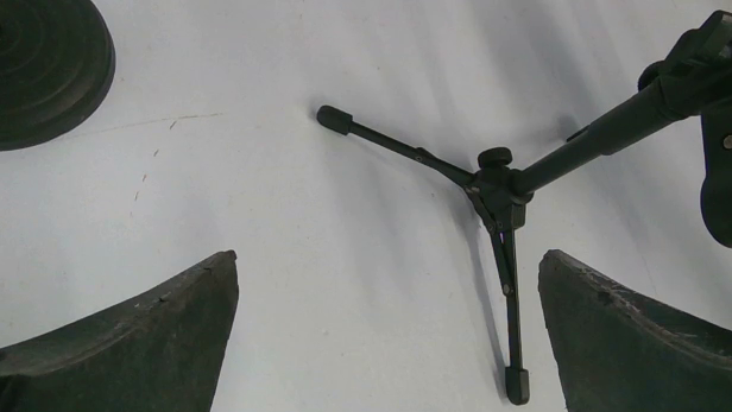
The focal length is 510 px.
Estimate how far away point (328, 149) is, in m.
0.319
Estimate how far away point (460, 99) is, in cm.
37.1
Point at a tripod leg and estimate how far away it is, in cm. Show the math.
Pixel: (335, 119)
Opposite edges: (317, 112), (472, 179)
Apparent span = sqrt((472 - 317)^2 + (179 - 112)^2) = 169 px
Physical span ≈ 10.5 cm
Depth = focal length * physical span / apparent span = 510 * 10.5 / 169 = 31.7 cm
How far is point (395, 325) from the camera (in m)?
0.298
